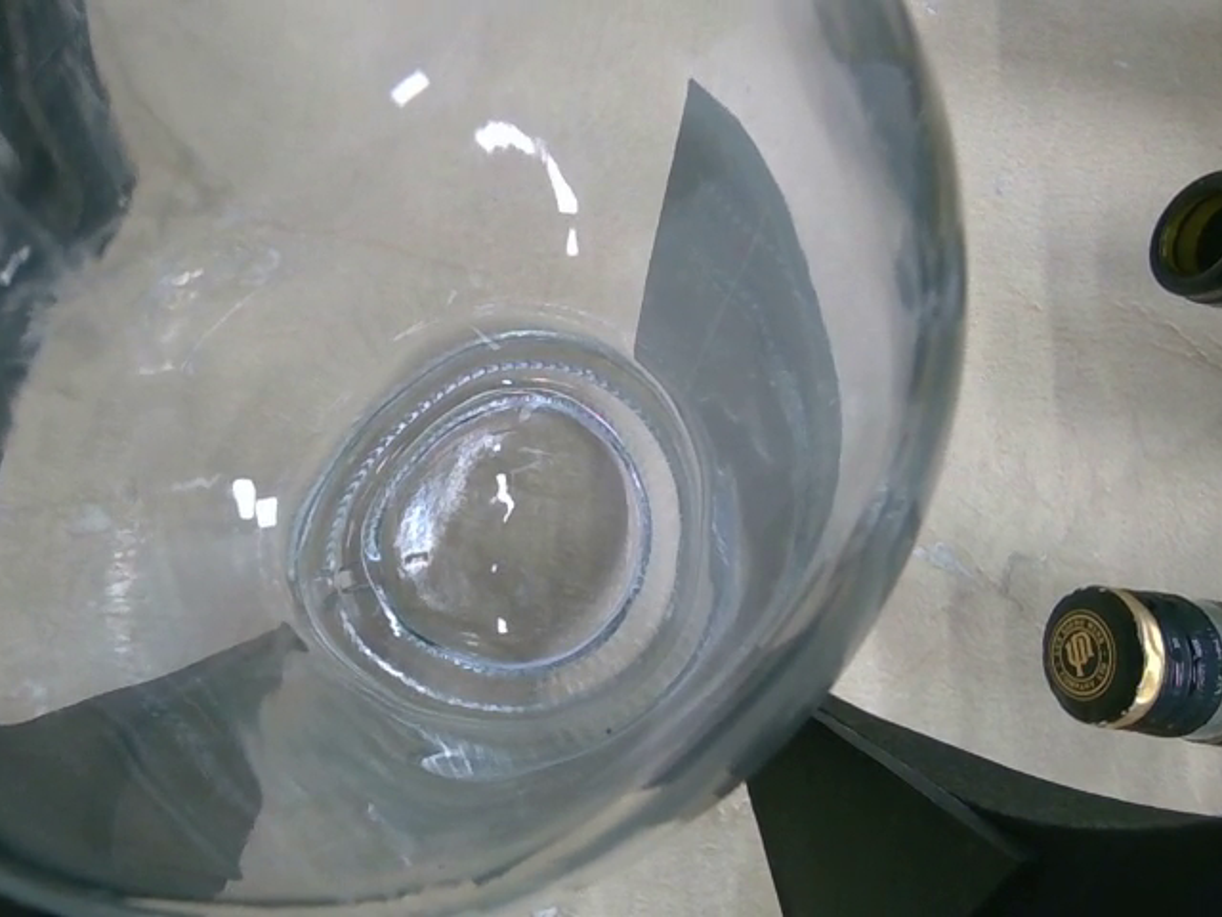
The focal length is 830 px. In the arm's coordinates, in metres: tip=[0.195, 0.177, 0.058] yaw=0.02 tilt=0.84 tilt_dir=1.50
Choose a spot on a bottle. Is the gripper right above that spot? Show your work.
Bottle: pixel (1169, 667)
Where the gripper would land: (483, 641)
Offset right in the picture ≈ 0.125 m
Offset up in the picture ≈ -0.002 m
Picture right, in the arm's axes = (cos(yaw), sin(yaw)) = (cos(0.02), sin(0.02)) = (1.000, 0.020)
Picture up, in the arm's axes = (-sin(yaw), cos(yaw)) = (-0.020, 1.000)
Move = offset right · picture right + offset up · picture up = 0.125 · (1.000, 0.020) + (-0.002) · (-0.020, 1.000) = (0.125, 0.001) m
Goal = tip + move = (0.195, 0.177) + (0.125, 0.001) = (0.320, 0.178) m
Length of the move = √(0.125² + 0.001²) = 0.125 m
Lined up (within 0.02 m)? 0.125 ≥ 0.02, so no
